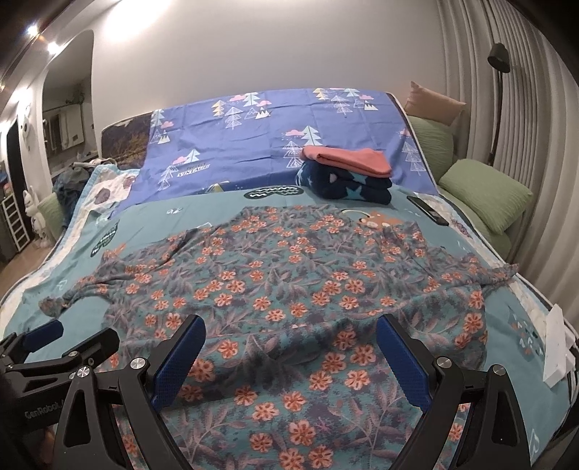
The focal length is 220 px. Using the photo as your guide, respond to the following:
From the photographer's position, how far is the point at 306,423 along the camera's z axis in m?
0.126

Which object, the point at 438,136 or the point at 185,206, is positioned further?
the point at 438,136

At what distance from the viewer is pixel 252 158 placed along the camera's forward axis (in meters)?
0.841

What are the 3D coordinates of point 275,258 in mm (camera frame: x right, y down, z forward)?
(-19, 5, 297)

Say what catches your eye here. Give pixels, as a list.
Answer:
- bed [507, 300]

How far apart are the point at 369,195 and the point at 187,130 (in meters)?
1.071

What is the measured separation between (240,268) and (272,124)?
947 mm

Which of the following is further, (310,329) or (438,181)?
(438,181)

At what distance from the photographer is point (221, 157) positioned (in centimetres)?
88.2

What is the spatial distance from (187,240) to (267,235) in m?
0.136

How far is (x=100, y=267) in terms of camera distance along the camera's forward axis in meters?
0.273

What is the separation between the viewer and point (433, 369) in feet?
0.204

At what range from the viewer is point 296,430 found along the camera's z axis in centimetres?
12.2

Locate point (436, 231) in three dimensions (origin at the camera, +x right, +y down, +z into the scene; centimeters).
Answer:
(33.8, -5.4, 43.6)

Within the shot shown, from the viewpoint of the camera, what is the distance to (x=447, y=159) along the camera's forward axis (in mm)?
1000

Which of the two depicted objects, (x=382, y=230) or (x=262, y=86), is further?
(x=262, y=86)

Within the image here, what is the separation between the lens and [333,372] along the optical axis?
0.164 m

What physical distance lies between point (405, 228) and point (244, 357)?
294mm
